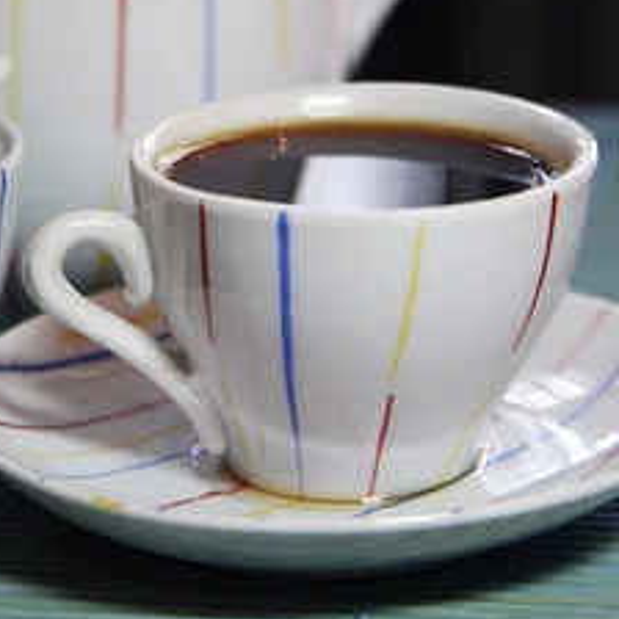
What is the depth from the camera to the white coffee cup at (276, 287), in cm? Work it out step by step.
Edge pixels: (24, 269), (574, 269)
True size parallel to the image plane ~ 10.5 cm
Size in the image = 574 - 24 = 550 px
Focal length ~ 4370 px
Distance = focal length * true size / size in the image = 4370 * 10.5 / 550 = 83.4 cm
